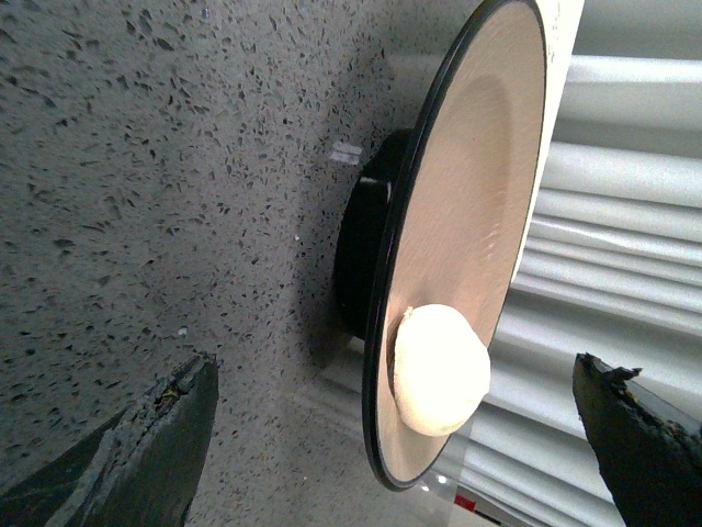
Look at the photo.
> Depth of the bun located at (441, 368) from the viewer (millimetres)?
The bun located at (441, 368) sits about 176 mm away.
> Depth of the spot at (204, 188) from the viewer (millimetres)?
The spot at (204, 188) sits about 116 mm away.
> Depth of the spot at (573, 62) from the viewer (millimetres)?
The spot at (573, 62) sits about 565 mm away.
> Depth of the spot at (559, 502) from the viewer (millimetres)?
The spot at (559, 502) sits about 645 mm away.
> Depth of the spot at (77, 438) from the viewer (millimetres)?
The spot at (77, 438) sits about 101 mm away.
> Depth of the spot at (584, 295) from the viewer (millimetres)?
The spot at (584, 295) sits about 592 mm away.
